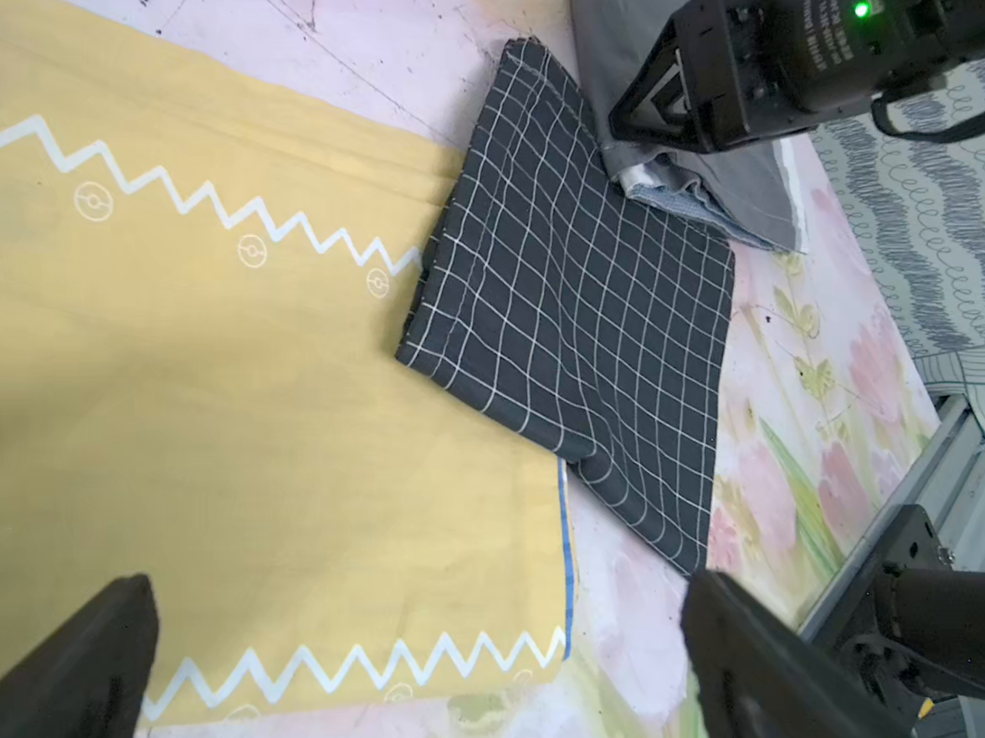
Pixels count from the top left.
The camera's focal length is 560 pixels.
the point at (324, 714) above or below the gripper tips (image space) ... below
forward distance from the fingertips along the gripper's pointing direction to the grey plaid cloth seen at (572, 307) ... 180 millimeters
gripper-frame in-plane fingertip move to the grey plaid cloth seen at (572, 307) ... right: 74 millimeters / down: 43 millimeters
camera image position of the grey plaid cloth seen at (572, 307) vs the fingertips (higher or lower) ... higher
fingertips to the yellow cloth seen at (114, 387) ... 116 millimeters
